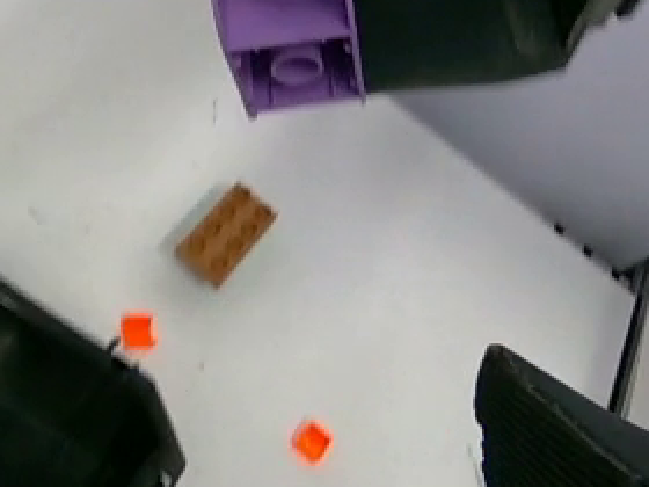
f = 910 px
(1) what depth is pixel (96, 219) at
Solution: 50.4 centimeters
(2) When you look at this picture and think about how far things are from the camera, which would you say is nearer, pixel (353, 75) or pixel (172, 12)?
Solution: Pixel (353, 75)
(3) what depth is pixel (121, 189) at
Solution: 52.2 centimeters
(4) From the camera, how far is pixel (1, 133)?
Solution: 50.1 centimeters
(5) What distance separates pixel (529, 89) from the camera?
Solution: 68.1 centimeters
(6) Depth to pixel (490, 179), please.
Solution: 69.1 centimeters
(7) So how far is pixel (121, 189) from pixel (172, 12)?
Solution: 15.5 centimeters
